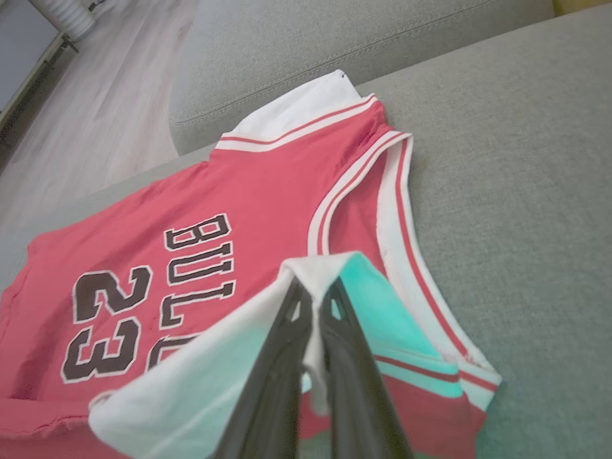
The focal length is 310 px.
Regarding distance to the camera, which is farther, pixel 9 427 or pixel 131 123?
pixel 131 123

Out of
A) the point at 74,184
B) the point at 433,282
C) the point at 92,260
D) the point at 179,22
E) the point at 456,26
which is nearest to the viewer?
the point at 433,282

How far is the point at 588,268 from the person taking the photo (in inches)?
5.68

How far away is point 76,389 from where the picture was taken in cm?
22.4

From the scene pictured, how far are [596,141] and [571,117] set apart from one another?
2.4cm

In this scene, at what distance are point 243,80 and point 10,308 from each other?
0.390 meters

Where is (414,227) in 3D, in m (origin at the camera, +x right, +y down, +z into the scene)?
(0.066, -0.001, 0.189)

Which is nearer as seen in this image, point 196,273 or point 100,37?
point 196,273

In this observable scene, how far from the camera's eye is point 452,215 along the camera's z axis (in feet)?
0.602

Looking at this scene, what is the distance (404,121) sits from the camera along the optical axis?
9.59 inches

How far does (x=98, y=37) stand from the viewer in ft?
7.935

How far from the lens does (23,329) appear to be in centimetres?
28.7

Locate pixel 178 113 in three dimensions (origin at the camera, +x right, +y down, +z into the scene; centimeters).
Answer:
(-19.6, -17.7, 49.8)

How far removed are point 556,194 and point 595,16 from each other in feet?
0.629

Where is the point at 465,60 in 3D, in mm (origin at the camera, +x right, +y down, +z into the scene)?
(131, -139, 264)

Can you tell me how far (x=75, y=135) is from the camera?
1608 mm

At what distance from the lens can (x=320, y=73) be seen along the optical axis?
41.4 centimetres

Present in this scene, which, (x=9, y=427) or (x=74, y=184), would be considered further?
(x=74, y=184)

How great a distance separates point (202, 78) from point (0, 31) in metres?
2.452

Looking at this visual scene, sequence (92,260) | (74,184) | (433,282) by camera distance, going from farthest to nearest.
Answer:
(74,184) > (92,260) > (433,282)

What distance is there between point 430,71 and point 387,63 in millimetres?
140

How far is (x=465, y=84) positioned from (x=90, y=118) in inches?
74.41

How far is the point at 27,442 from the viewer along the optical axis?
0.653 ft
